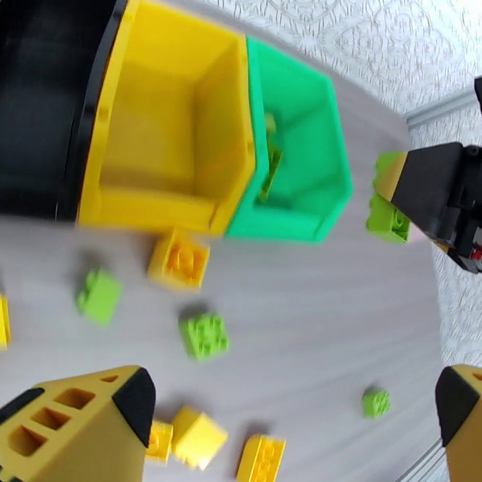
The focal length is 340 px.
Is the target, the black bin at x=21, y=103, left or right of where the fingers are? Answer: Pretty sure it's left.
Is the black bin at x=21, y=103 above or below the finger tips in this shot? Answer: In the shot, the black bin at x=21, y=103 is above the finger tips.
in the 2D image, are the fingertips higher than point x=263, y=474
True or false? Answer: True.
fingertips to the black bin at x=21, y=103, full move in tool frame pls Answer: The gripper should go 21.8 centimeters left, 9.6 centimeters up and 15.7 centimeters forward.
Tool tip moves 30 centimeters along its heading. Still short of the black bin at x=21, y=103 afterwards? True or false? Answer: false
